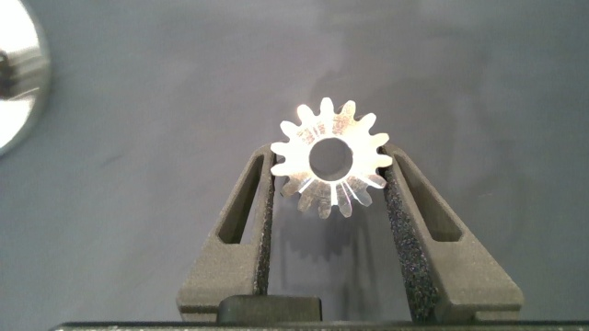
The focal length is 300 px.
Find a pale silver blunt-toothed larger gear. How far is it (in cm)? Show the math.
Pixel: (328, 125)
Opposite edges: (300, 106), (355, 199)
Apparent span = √((355 - 300)² + (199 - 106)²) = 108 px
Physical span ≈ 3.7 cm
Distance = focal length × physical span / apparent span = 300 × 3.7 / 108 = 10.3 cm
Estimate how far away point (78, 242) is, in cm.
20.0
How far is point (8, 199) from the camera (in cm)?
20.4
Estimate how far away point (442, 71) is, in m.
0.178
